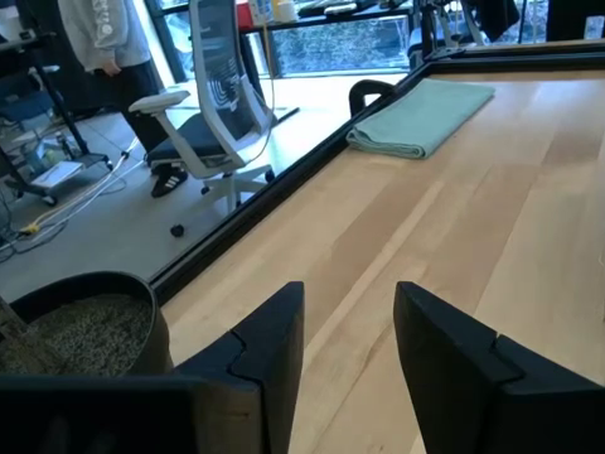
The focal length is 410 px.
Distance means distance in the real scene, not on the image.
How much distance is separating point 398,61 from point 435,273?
11.362 feet

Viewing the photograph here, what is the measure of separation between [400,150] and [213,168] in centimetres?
143.8

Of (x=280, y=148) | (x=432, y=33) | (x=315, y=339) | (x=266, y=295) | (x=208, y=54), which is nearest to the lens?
(x=315, y=339)

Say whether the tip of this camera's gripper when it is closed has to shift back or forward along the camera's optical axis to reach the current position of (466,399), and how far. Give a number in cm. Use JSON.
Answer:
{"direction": "back", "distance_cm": 4.5}

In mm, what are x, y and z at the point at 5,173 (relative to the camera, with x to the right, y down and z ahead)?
(-2320, -418, 3235)

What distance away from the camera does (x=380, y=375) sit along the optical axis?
0.26 metres

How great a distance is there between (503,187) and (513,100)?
24.4 centimetres

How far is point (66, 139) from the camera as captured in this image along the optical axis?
353.0 centimetres

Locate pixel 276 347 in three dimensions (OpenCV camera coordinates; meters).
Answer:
(-0.004, 0.020, 0.069)

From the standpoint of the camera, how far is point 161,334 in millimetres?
215

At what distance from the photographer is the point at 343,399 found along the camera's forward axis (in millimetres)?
254

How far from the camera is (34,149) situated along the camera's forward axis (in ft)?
11.13

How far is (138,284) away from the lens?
243 mm

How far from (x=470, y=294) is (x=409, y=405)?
0.10 meters

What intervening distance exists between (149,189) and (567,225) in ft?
9.12

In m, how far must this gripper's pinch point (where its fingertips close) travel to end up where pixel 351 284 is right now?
0.23

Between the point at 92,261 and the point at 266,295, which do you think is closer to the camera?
the point at 266,295

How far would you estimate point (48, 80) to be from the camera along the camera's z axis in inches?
125.08

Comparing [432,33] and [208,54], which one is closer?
[208,54]

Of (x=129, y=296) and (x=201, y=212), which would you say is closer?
(x=129, y=296)

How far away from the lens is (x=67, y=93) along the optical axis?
146.12 inches

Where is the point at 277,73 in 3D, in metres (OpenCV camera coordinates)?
(-0.231, -1.454, 3.894)

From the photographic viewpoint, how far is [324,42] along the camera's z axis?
355.8 cm

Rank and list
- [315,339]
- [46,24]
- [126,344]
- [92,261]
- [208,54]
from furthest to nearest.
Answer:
[46,24] > [92,261] > [208,54] > [315,339] > [126,344]

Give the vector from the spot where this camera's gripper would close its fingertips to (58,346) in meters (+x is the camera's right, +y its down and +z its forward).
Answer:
(-0.149, 0.046, 0.120)

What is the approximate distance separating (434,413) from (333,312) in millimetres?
241

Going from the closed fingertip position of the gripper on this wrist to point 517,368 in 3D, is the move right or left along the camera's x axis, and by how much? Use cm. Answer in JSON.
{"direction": "right", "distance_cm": 1.9}
